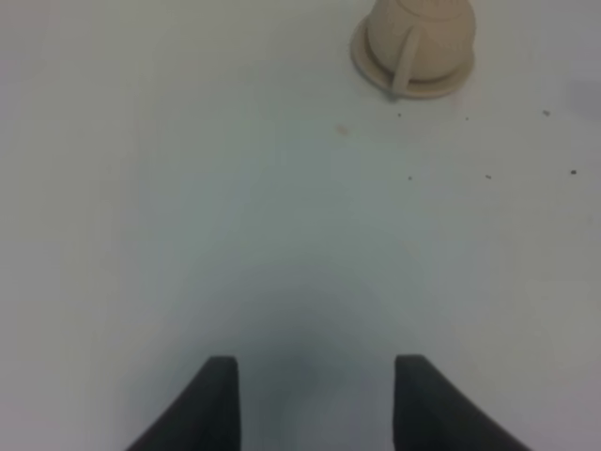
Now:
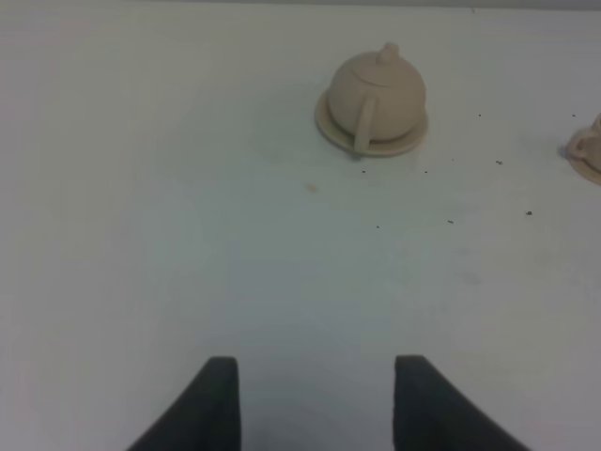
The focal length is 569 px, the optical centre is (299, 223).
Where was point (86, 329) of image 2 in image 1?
[102, 266]
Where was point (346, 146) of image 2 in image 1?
[384, 85]
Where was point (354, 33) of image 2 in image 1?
out of view
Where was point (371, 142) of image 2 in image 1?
[411, 82]
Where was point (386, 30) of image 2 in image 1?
out of view
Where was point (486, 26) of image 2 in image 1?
out of view
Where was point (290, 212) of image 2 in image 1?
[318, 155]
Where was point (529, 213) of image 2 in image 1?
[573, 173]
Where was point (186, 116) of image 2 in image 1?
[211, 39]
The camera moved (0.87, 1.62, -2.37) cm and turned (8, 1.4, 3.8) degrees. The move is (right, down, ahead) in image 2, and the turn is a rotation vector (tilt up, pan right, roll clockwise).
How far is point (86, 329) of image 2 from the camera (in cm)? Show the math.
Match in image 1: (102, 266)
Lens distortion: small
With the camera's turn undone = (102, 266) rotated by (-8, -1.4, -3.8) degrees = (88, 362)
Shift in y = 362 - 329 = 33 px
Pixels from centre = 362 - 223 = 139 px
Depth = (focal length * move down - pixels from centre * move ahead) / shift = (569 * 1.62 - 139 * (-2.37)) / 33 = (921.78 - (-329.43)) / 33 = 1251.21 / 33 = 37.9 cm
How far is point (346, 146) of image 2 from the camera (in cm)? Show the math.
Match in image 1: (384, 85)
Lens distortion: small
With the camera's turn undone = (384, 85) rotated by (-8, -1.4, -3.8) degrees = (361, 162)
Shift in y = 162 - 146 = 16 px
Pixels from centre = 162 - 223 = -61 px
Depth = (focal length * move down - pixels from centre * move ahead) / shift = (569 * 1.62 - (-61) * (-2.37)) / 16 = (921.78 - 144.57) / 16 = 777.21 / 16 = 48.6 cm
